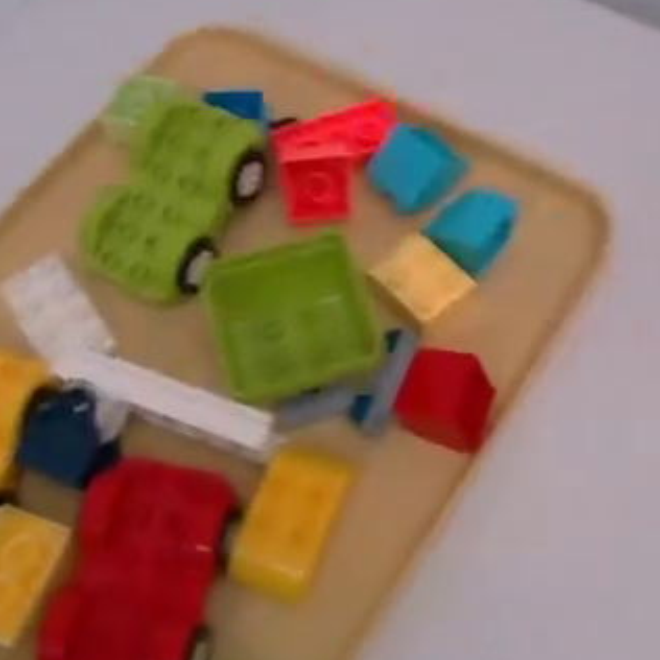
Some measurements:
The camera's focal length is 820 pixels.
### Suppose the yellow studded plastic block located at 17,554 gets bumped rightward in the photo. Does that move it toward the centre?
yes

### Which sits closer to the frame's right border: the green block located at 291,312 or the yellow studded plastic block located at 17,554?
the green block

